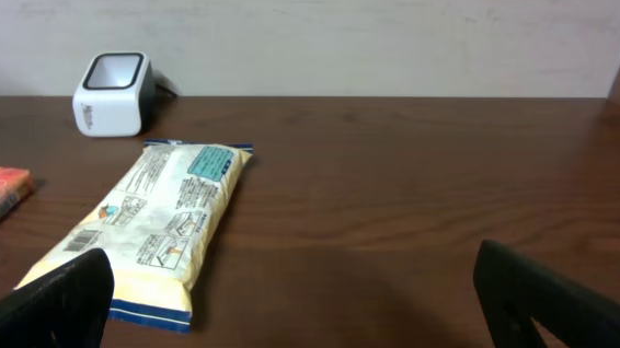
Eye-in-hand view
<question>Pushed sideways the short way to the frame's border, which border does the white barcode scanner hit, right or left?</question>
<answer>left</answer>
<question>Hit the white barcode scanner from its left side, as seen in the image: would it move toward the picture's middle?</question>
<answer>yes</answer>
